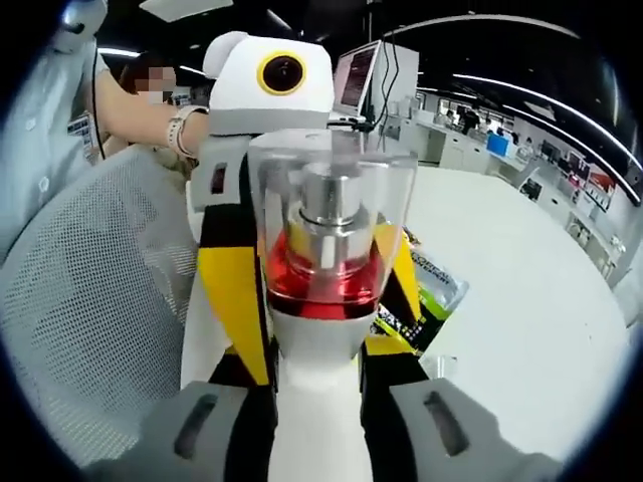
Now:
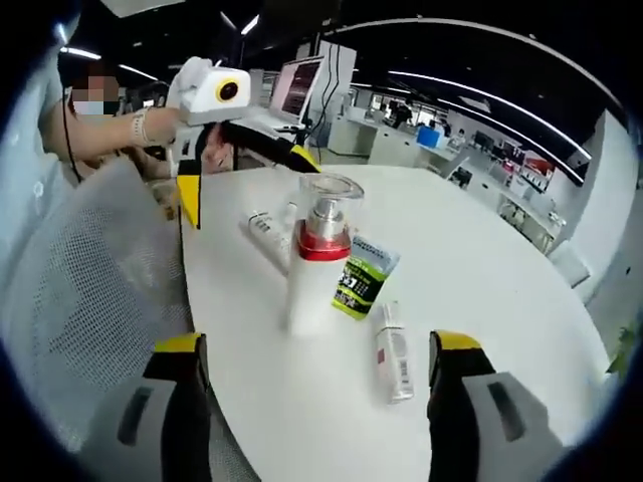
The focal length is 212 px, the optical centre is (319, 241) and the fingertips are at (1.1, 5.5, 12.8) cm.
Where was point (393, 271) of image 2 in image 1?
[458, 306]
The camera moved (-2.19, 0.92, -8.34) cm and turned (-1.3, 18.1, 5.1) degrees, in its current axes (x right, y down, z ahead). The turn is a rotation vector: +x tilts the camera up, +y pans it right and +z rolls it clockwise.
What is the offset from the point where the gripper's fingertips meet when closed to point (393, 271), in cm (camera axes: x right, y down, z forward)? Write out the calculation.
In image 1: (458, 306)
Lens distortion: too large to triangulate
Depth by eye ~ 32.2 cm
Right of the camera ~ 11.8 cm
Down from the camera ~ 4.8 cm
Offset = (right, down, depth) - fingertips = (11.8, 4.8, 32.2) - (1.1, 5.5, 12.8) = (10.7, -0.7, 19.4) cm
Between the fingers? no
